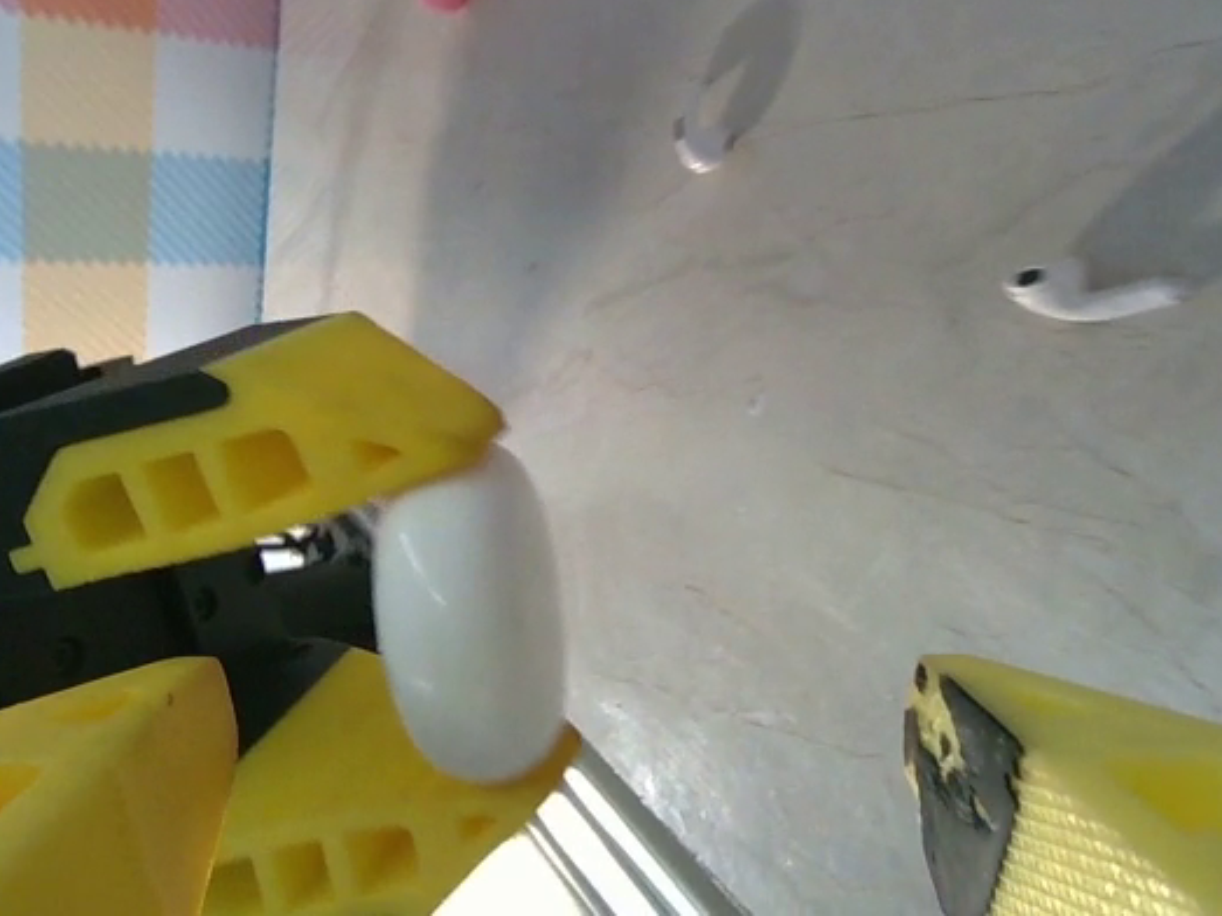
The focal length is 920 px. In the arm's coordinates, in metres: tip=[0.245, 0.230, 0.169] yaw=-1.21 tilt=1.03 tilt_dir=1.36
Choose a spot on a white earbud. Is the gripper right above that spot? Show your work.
White earbud: pixel (1054, 290)
Spot straight below the gripper: (1211, 533)
Offset right in the image ≈ -0.026 m
Offset up in the image ≈ 0.051 m
Image right, in the arm's axes = (cos(yaw), sin(yaw)) = (cos(-1.21), sin(-1.21)) = (0.353, -0.936)
Image up, in the arm's axes = (-sin(yaw), cos(yaw)) = (0.936, 0.353)
Move = offset right · image right + offset up · image up = -0.026 · (0.353, -0.936) + 0.051 · (0.936, 0.353) = (0.039, 0.042) m
New position = tip + move = (0.245, 0.230) + (0.039, 0.042) = (0.284, 0.272) m
Distance to move = √(0.039² + 0.042²) = 0.057 m
Lined up (within 0.02 m)? 0.057 ≥ 0.02, so no
